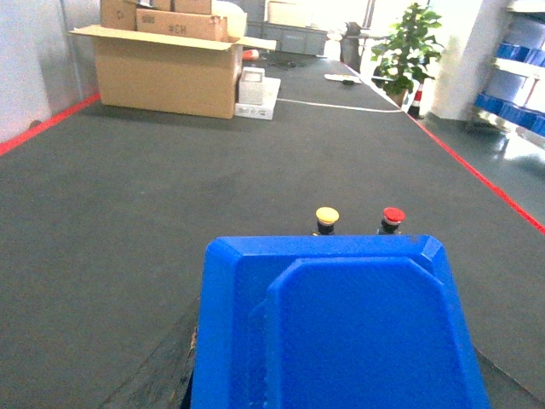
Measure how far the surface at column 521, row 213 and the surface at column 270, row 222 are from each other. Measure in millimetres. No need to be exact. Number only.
645
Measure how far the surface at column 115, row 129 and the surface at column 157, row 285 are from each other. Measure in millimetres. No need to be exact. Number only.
697
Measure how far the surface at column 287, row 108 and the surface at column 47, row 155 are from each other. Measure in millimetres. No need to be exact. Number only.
895
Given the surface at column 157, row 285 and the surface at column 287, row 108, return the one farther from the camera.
surface at column 287, row 108
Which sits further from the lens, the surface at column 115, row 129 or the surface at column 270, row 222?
surface at column 115, row 129
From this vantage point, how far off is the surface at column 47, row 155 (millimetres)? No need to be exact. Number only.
837
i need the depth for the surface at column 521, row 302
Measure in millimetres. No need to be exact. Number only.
569
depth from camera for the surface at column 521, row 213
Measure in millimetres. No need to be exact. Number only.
856
